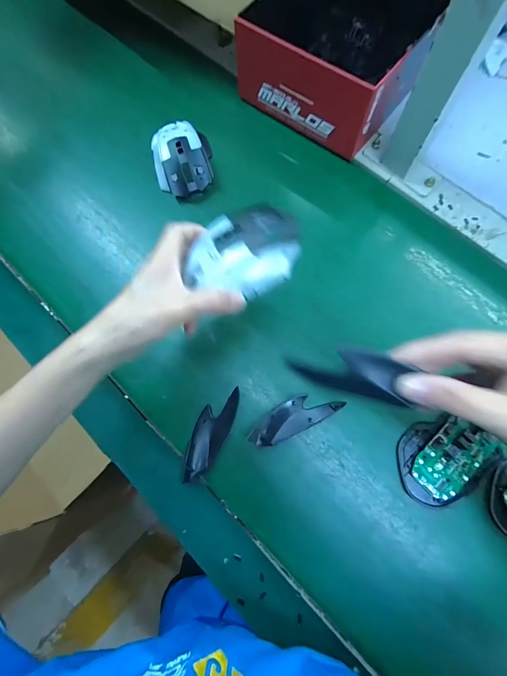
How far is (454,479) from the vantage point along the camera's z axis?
291 mm

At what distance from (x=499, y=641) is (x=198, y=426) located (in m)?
0.333

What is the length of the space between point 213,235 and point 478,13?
25.9 centimetres

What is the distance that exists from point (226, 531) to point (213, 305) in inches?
8.74

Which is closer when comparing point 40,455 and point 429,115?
point 429,115

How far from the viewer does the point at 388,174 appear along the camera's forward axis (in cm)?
38.6

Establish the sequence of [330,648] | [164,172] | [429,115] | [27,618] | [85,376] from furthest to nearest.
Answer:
[27,618], [164,172], [429,115], [330,648], [85,376]

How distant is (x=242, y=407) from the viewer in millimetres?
324

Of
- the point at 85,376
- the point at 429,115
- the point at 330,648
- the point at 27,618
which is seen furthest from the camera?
the point at 27,618

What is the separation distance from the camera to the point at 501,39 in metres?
0.428

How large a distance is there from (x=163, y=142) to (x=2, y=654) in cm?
46.8

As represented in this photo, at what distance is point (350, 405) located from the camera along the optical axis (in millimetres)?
313

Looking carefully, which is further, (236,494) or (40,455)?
(40,455)

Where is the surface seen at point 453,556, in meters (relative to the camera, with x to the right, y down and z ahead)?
(0.187, 0.205, 0.288)

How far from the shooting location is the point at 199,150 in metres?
0.368

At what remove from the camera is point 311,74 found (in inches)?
13.55

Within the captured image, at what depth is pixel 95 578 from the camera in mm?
989

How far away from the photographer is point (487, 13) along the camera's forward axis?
22.8 cm

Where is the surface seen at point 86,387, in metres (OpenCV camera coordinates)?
(-0.128, 0.038, 0.237)

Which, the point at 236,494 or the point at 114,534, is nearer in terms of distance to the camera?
the point at 236,494

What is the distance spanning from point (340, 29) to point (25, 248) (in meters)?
0.518

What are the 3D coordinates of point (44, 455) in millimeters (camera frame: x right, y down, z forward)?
(-324, 183, 478)

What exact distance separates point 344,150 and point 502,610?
0.502 meters
